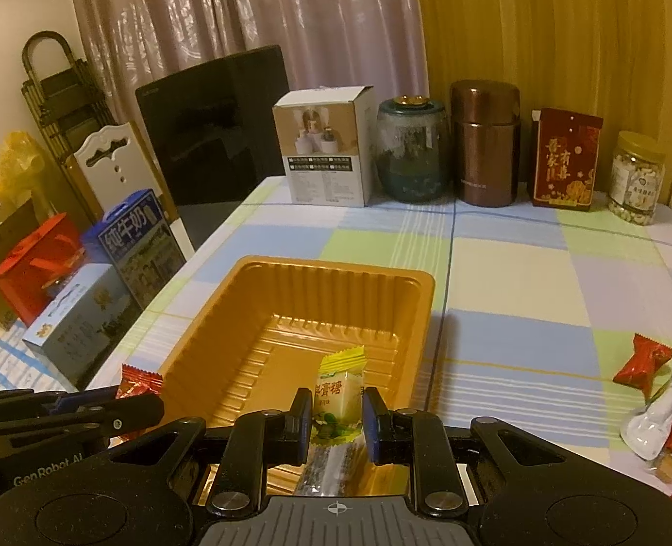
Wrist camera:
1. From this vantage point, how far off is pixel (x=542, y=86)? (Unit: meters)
0.487 m or so.
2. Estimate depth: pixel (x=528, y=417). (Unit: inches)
The depth is 10.6 in.
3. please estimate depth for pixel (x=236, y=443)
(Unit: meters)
That's 0.074 m.
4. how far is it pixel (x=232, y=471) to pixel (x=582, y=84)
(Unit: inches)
Just about 27.4 in.
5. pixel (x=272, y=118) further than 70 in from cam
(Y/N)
N
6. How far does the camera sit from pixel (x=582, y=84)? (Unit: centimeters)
45.3 cm or so.
